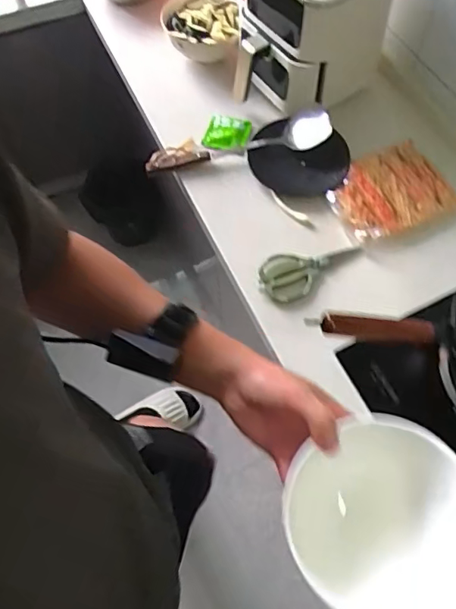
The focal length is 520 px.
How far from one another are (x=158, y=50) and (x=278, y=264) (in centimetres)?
69.7

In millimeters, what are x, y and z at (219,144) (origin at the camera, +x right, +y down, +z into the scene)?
(-19, -357, 1138)

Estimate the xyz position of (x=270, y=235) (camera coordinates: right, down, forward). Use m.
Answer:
(0.084, -0.135, 1.006)

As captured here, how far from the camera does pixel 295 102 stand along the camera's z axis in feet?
3.60

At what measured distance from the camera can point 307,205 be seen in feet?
3.38

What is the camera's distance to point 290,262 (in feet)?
3.19

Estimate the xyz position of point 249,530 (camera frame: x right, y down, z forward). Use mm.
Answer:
(64, 652, 1560)

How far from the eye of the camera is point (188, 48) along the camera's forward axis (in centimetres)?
121.2

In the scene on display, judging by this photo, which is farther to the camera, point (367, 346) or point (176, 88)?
point (176, 88)

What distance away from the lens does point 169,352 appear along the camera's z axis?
1.612 feet

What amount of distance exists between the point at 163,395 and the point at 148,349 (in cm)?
121.1

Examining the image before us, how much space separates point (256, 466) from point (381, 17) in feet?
4.08

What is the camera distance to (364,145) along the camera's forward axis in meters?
1.19

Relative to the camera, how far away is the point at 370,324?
70.7 cm

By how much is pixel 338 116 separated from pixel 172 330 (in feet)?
2.81

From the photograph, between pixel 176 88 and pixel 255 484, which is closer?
pixel 176 88

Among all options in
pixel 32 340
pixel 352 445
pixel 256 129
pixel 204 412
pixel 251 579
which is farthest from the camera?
pixel 204 412

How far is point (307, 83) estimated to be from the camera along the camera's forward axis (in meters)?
1.05

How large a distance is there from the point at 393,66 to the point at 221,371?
0.89 metres

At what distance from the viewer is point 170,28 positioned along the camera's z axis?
1208 mm

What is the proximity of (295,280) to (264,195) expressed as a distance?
0.21m

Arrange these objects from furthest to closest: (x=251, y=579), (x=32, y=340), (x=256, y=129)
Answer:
(x=251, y=579) → (x=256, y=129) → (x=32, y=340)

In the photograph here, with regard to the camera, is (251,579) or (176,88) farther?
(251,579)
